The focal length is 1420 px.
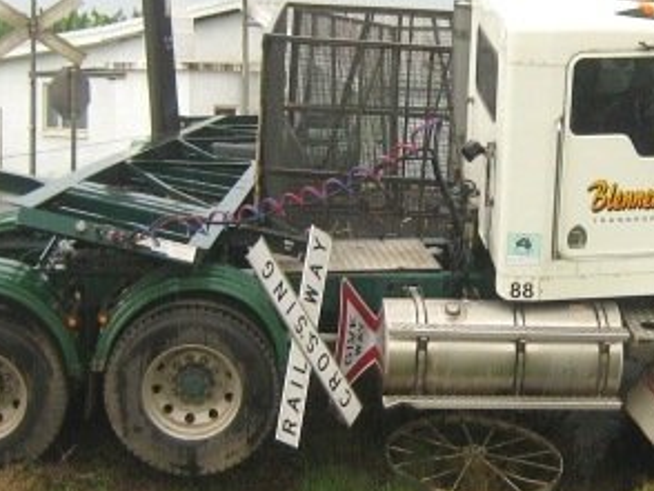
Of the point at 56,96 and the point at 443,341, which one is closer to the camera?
the point at 443,341

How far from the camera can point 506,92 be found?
706cm

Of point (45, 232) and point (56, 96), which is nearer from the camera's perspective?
point (45, 232)

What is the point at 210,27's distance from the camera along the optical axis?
31920 millimetres

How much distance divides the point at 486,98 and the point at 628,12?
0.94m

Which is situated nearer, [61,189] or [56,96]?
[61,189]

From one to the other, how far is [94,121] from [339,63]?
26.4m

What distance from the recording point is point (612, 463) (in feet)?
26.8

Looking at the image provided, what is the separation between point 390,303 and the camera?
746 cm

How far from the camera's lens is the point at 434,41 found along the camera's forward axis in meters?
9.04

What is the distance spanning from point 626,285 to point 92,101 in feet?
89.9

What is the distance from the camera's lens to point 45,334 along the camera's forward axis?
7.58 m

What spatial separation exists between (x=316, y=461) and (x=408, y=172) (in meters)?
1.72

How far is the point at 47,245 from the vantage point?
815 centimetres

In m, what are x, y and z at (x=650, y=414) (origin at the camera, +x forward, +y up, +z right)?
(7.57, -0.92, 1.75)

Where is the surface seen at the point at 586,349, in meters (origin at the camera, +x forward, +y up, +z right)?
(7.19, -0.54, 1.33)

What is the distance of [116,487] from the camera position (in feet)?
25.1

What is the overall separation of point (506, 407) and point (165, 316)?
5.95 feet

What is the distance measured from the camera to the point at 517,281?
7241 millimetres

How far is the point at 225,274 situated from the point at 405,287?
3.14 feet

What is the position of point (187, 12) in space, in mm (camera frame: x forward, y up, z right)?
(31408, 5119, -3027)
